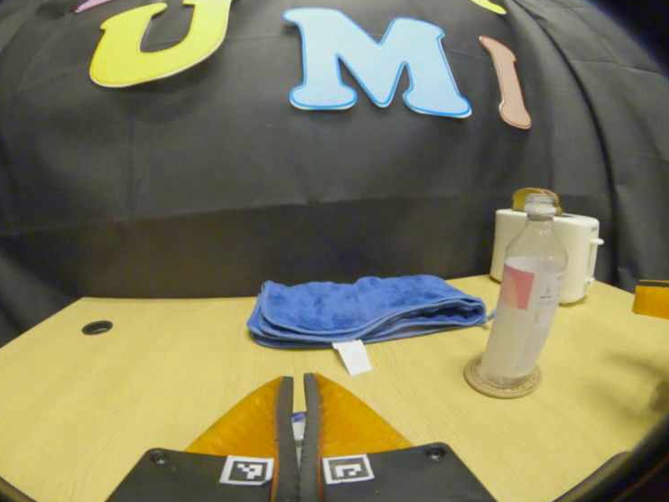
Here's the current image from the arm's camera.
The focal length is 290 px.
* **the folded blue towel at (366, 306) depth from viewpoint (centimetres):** 42
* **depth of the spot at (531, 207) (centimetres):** 21
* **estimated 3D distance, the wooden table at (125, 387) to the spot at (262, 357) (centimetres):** 18
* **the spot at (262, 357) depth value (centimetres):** 33
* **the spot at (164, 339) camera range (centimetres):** 35
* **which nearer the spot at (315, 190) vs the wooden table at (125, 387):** wooden table at (125, 387)
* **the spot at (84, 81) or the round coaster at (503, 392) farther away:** spot at (84, 81)
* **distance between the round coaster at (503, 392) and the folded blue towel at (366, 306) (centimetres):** 24
